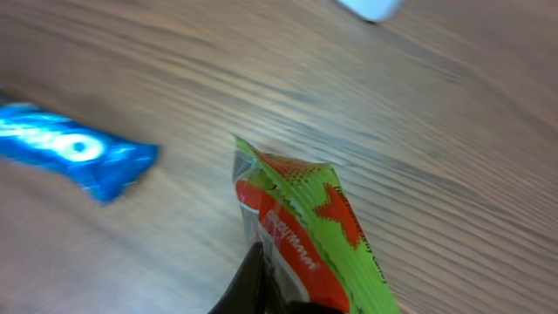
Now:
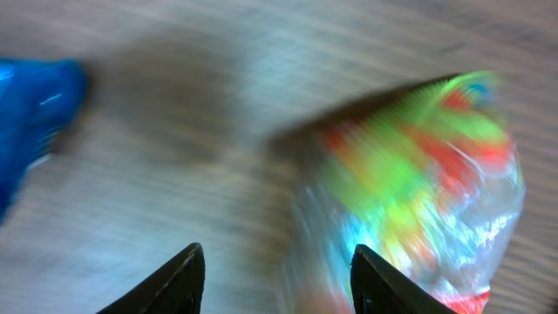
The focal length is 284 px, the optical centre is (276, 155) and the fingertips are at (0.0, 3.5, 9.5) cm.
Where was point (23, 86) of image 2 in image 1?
[137, 153]
